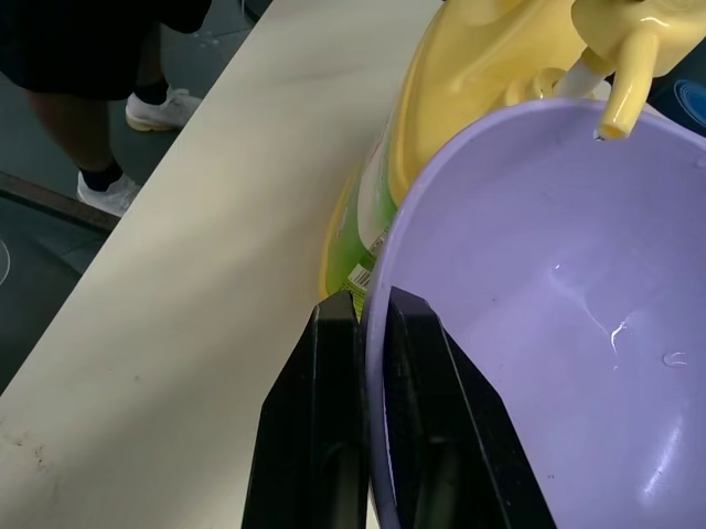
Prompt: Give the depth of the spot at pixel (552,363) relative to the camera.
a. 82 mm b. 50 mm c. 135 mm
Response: c.

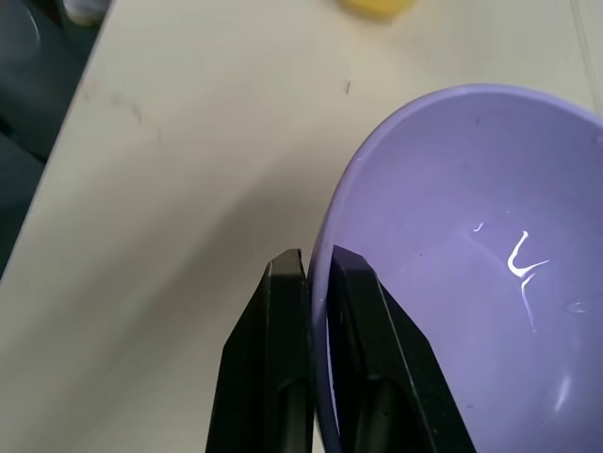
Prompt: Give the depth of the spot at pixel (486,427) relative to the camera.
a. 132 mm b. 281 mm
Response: a.

